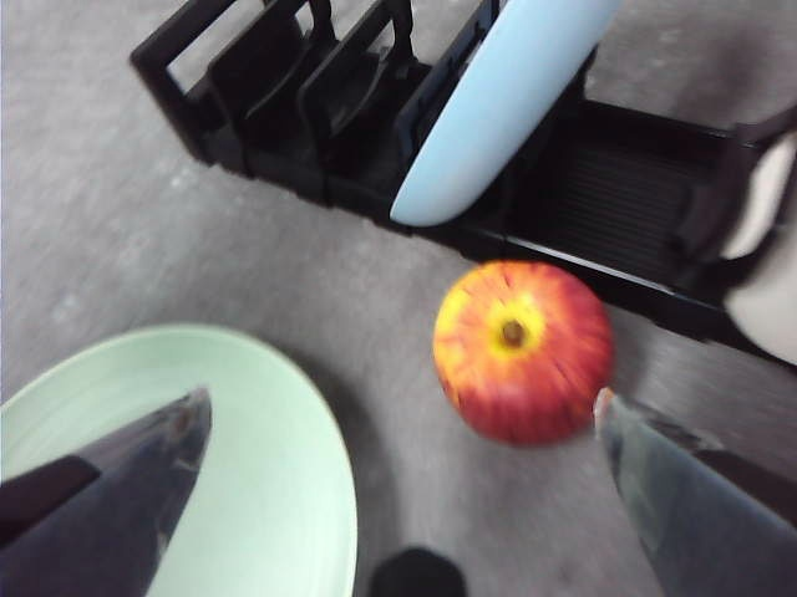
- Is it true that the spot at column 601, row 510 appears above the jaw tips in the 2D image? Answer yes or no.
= No.
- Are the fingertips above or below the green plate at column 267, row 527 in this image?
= Above.
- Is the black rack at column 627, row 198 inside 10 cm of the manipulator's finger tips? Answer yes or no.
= No.
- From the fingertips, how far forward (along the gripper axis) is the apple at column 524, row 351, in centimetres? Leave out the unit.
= 6.3
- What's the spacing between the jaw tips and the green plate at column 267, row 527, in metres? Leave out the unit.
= 0.144
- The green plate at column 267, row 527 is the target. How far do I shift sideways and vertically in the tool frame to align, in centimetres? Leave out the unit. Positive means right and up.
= [-6.0, -10.8]
